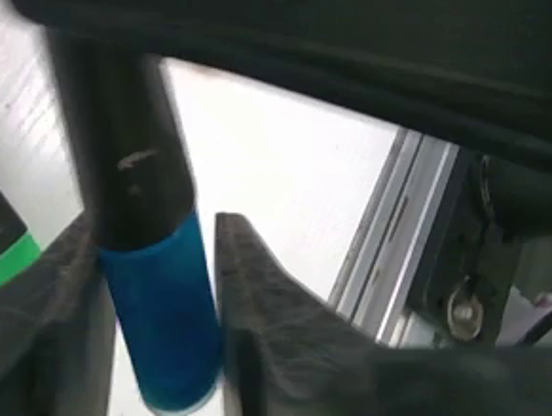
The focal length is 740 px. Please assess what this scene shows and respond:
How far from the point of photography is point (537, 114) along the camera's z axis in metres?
0.084

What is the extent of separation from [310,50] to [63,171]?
20.8cm

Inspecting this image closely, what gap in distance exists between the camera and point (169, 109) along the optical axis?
0.100 metres

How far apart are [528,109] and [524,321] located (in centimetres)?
41.2

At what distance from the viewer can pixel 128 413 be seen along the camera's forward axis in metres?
0.293

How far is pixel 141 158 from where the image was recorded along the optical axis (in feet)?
0.322

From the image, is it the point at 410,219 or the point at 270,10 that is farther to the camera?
the point at 410,219

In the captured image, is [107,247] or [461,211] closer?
[107,247]

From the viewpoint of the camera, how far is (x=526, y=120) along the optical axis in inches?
3.28

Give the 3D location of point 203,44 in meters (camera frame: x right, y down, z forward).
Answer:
(-0.009, -0.019, 0.086)

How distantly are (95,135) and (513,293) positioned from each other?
40.6 cm

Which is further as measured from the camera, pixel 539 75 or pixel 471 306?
pixel 471 306

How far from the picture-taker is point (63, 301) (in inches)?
3.86

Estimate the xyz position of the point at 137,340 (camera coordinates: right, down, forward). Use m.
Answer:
(-0.022, 0.021, 0.116)

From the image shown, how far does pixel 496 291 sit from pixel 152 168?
0.374 metres

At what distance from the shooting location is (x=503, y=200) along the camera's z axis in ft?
1.404

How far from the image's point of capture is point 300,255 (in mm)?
355

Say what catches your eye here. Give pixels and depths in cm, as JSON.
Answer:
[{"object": "blue cap", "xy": [167, 339], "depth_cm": 11.5}]
